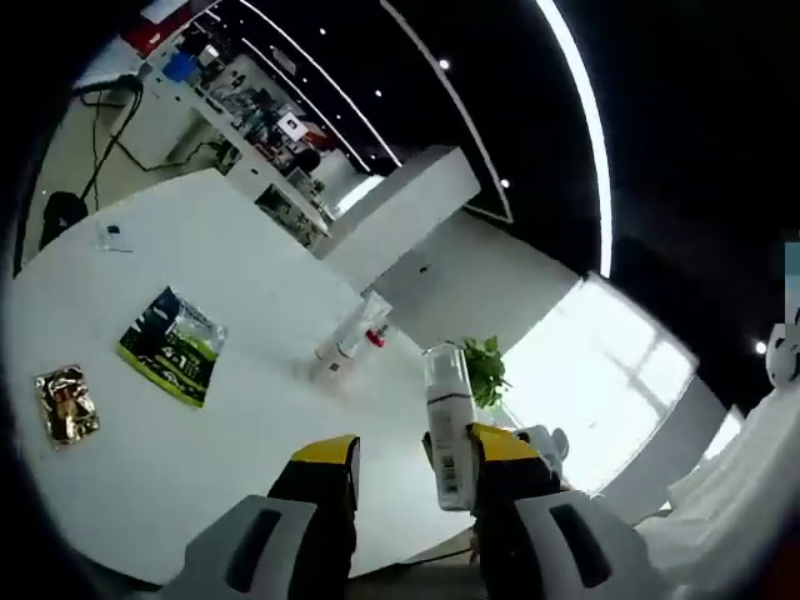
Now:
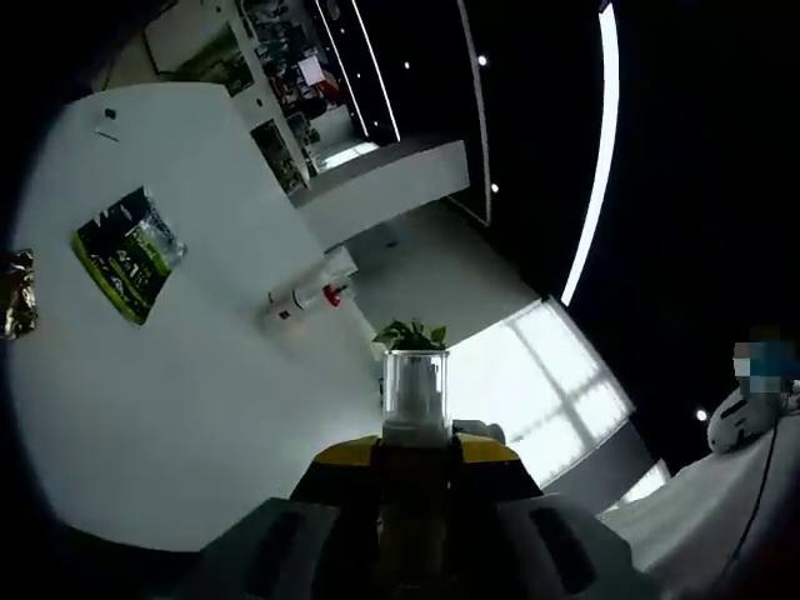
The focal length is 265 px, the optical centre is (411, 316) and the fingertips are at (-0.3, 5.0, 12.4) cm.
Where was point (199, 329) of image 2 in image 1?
[256, 398]
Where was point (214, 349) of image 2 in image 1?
[274, 413]
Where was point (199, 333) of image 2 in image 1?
[256, 401]
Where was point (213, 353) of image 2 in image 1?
[273, 417]
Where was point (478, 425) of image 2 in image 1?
[540, 431]
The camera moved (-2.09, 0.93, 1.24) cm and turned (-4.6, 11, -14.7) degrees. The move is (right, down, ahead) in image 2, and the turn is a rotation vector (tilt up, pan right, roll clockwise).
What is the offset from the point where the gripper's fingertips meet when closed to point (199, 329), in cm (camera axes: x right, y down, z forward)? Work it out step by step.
Match in image 1: (256, 398)
Lens distortion: too large to triangulate
Depth by eye ≈ 22.8 cm
Right of the camera ≈ -24.1 cm
Down from the camera ≈ 1.4 cm
Offset = (right, down, depth) - fingertips = (-24.1, 1.4, 22.8) - (-0.3, 5.0, 12.4) = (-23.8, -3.6, 10.4) cm
Between the fingers? no
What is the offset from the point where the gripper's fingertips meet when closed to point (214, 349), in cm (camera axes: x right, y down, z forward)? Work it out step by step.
Match in image 1: (274, 413)
Lens distortion: too large to triangulate
Depth by eye ≈ 24.3 cm
Right of the camera ≈ -22.9 cm
Down from the camera ≈ 3.8 cm
Offset = (right, down, depth) - fingertips = (-22.9, 3.8, 24.3) - (-0.3, 5.0, 12.4) = (-22.6, -1.2, 11.9) cm
Between the fingers? no
